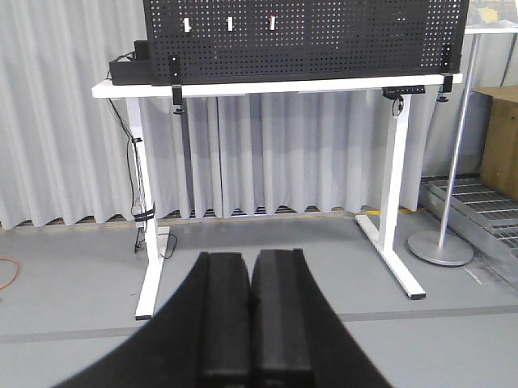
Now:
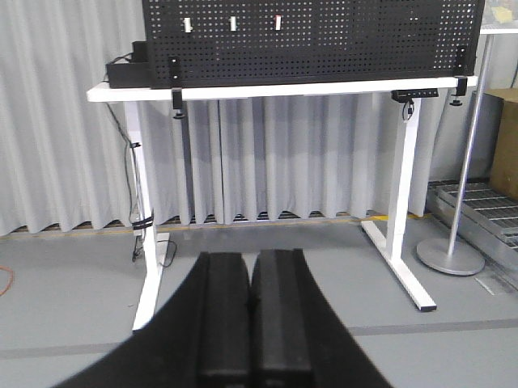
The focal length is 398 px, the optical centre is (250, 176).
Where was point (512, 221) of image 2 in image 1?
[500, 214]
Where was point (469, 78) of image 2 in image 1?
[454, 75]
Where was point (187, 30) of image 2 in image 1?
[186, 30]
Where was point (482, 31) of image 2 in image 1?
[468, 31]
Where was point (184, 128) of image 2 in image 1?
[184, 125]
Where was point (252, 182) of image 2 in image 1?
[250, 177]
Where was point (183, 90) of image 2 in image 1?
[183, 87]
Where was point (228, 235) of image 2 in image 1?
[227, 229]
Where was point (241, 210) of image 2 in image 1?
[239, 205]
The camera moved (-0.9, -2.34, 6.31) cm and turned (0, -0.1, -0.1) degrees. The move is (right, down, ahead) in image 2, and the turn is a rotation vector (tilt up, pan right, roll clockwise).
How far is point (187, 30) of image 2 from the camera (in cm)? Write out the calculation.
Match in image 1: (186, 30)
Lens distortion: small
With the camera's turn undone = (186, 30) rotated by (0, 0.1, 0.1) degrees = (187, 30)
Shift in x = 187 - 187 = 0 px, too small to triangulate
Estimated depth ≈ 110.6 cm
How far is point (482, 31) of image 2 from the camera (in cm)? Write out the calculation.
Match in image 1: (468, 31)
Lens distortion: small
With the camera's turn undone = (468, 31) rotated by (0, 0.1, 0.1) degrees = (469, 31)
Shift in x = 469 - 482 = -13 px
Pixels from centre = 469 - 250 = 219 px
Depth = (focal length * move right - pixels from centre * move ahead) / shift = (398 * (-0.9) - 219 * 6.31) / (-13) = (-358.2 - 1381.89) / (-13) = -1740.09 / (-13) = 133.9 cm
